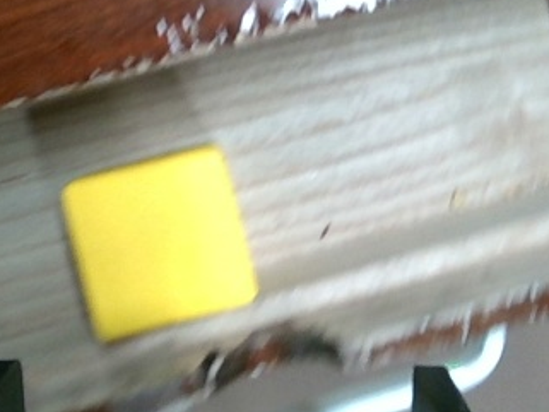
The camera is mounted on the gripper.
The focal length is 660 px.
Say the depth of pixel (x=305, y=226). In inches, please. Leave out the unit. 10.2
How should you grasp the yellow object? By two opposite sides
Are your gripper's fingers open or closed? Open
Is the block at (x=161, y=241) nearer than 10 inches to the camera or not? yes
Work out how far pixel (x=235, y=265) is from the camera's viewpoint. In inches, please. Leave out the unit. 8.2
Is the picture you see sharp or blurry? Somewhat blurry
